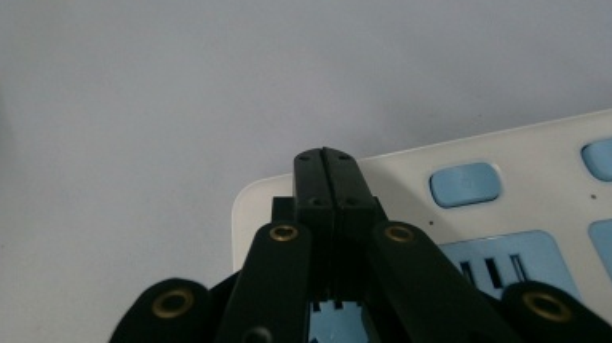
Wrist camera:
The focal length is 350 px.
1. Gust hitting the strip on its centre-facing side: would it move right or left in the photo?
right
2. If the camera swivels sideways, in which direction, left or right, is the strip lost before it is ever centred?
left
